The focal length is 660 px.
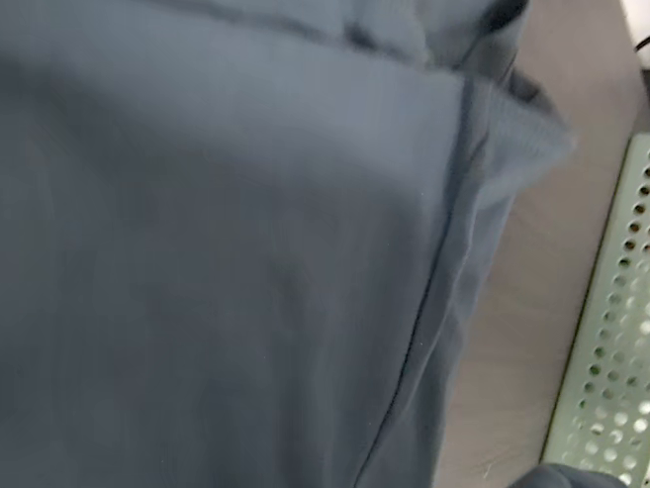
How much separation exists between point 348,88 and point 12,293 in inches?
3.98

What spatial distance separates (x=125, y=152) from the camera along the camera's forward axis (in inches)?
5.03

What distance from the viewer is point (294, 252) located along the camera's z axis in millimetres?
173

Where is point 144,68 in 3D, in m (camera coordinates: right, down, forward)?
(-0.033, -0.030, 0.127)

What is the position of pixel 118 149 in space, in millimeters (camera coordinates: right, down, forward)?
(-39, -16, 126)

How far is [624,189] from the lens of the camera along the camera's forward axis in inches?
22.29

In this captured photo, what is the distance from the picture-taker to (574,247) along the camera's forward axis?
50.6 centimetres

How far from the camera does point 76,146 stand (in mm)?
120

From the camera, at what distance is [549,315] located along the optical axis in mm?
486

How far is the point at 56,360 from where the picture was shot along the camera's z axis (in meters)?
0.12

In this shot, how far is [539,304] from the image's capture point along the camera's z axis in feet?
1.49

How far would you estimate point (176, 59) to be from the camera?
13.1 centimetres

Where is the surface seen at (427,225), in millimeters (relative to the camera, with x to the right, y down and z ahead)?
(37, -5, 237)
